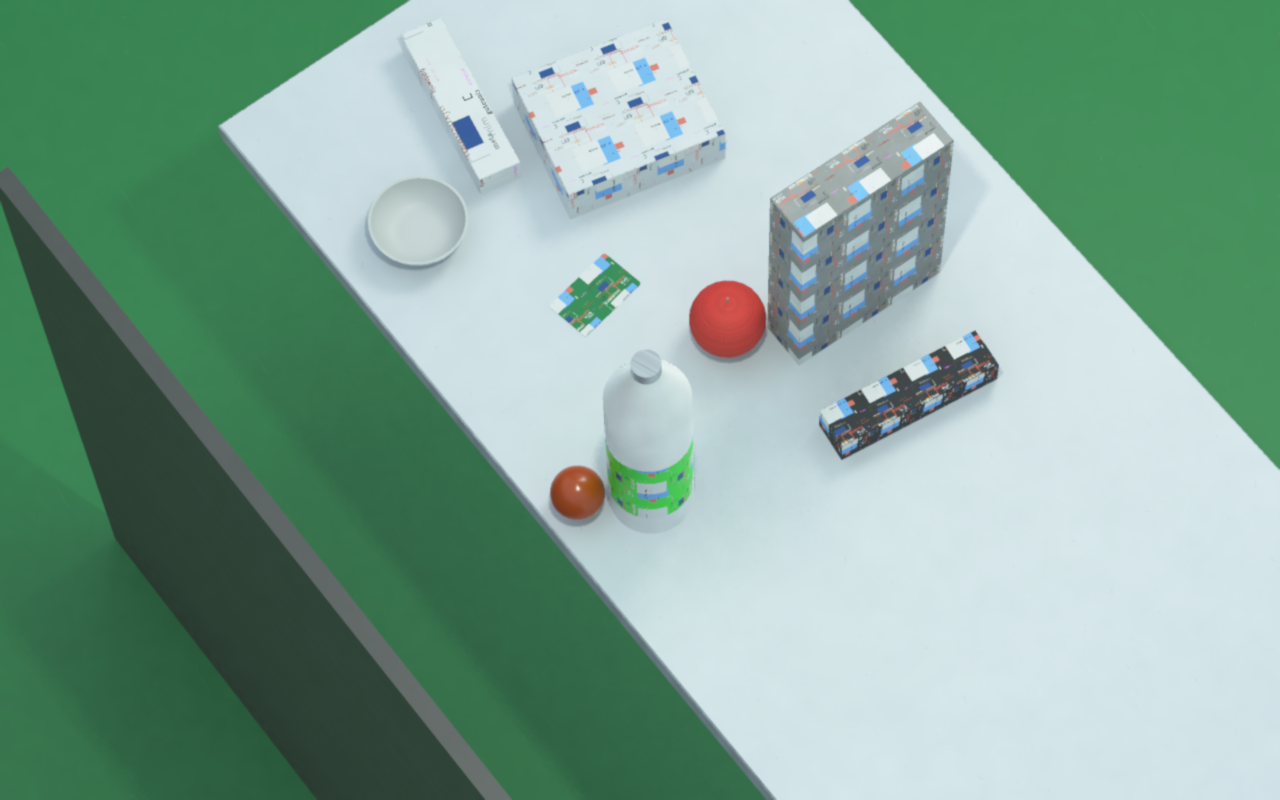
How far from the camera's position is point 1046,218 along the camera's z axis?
4.350 metres

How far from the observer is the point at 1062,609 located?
13.647ft

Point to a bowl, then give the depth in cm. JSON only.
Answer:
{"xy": [418, 220], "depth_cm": 435.9}

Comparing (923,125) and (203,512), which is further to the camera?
(203,512)

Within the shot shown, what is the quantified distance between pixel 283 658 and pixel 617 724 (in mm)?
607

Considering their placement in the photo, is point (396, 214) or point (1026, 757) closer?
point (1026, 757)

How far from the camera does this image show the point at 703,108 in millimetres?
4351

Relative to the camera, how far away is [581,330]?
4303 millimetres

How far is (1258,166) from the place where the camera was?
5259 mm

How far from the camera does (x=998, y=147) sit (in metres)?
5.278

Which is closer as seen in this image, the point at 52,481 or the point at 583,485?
the point at 583,485

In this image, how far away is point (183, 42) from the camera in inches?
211.30

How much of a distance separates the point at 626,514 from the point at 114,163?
1.364 m

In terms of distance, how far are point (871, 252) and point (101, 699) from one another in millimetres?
1311

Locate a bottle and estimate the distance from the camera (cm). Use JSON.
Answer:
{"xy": [649, 443], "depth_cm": 400.3}

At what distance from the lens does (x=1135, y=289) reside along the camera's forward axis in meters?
5.187

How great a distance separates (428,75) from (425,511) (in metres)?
0.835

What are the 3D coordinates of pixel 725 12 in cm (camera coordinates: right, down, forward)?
(9.3, -42.2, 446.5)

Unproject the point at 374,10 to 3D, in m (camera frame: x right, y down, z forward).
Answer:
(-0.349, -0.511, 5.382)
